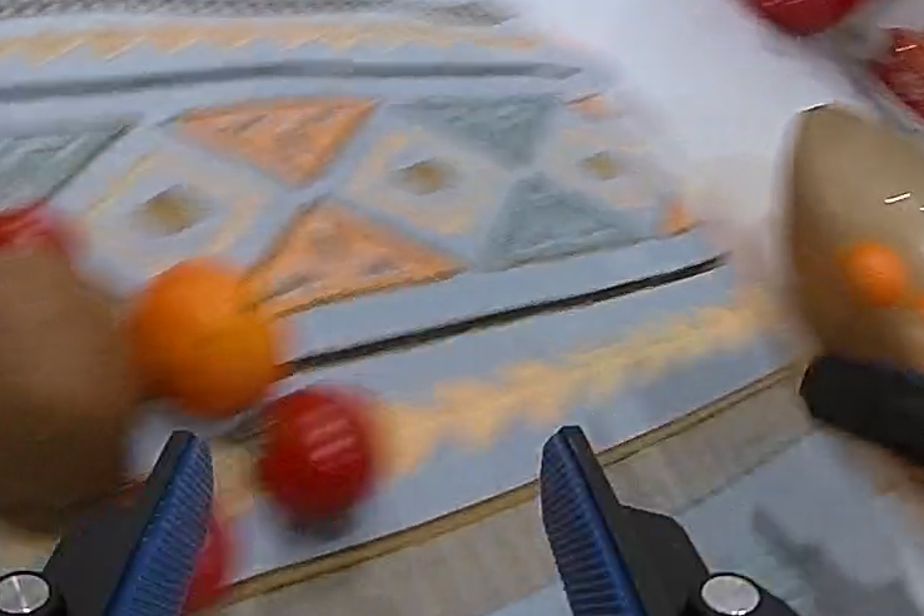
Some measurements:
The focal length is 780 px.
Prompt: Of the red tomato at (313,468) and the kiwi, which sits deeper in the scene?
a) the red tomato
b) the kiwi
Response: a)

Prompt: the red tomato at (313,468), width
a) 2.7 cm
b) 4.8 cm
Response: a)

